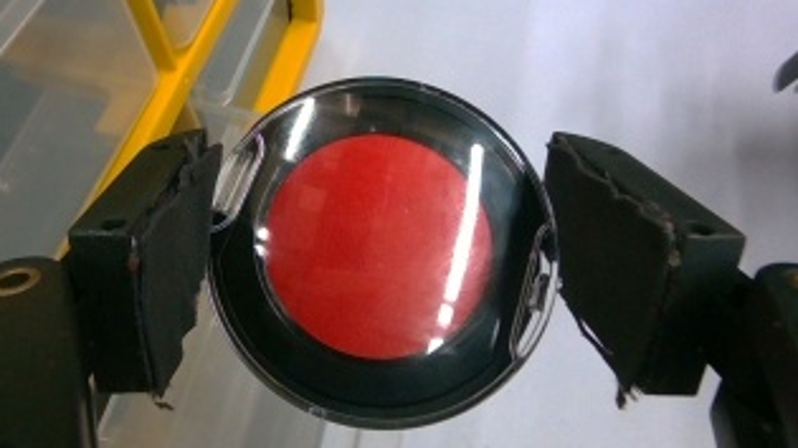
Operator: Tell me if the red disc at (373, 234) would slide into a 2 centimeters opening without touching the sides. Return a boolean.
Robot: false
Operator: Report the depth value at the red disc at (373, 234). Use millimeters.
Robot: around 82 millimeters
